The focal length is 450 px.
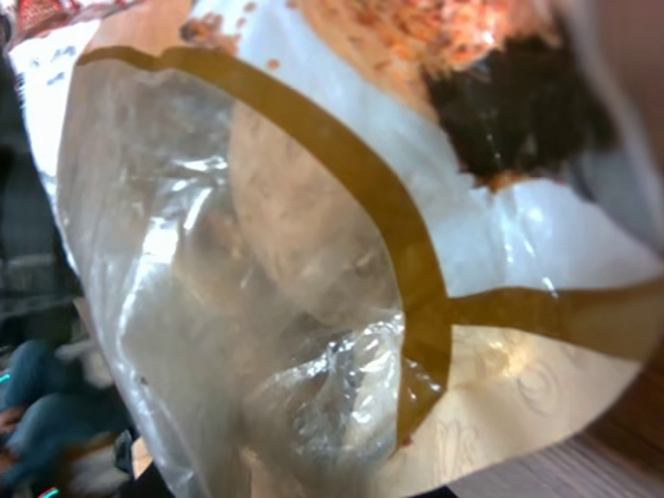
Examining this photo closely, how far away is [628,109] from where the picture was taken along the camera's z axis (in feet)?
0.48

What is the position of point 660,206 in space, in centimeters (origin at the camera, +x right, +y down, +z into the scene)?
(10.0, -1.3, 14.2)

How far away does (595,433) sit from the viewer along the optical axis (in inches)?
6.37

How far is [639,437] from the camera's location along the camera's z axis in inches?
6.01

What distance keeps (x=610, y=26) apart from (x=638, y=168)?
0.154ft

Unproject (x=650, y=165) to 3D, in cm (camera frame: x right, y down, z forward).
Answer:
(9.8, -2.6, 14.3)

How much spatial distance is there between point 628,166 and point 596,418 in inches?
3.38

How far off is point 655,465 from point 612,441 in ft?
0.04

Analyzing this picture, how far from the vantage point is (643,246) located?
0.14 metres

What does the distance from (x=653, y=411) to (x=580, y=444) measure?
2.8 centimetres

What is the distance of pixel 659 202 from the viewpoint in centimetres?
14.2

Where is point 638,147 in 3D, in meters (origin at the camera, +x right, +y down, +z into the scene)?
(0.095, -0.032, 0.144)

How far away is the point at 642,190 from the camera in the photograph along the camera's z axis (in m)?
0.14

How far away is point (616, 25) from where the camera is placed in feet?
0.48

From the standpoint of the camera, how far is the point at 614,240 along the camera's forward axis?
14.1 centimetres

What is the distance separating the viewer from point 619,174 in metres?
0.14
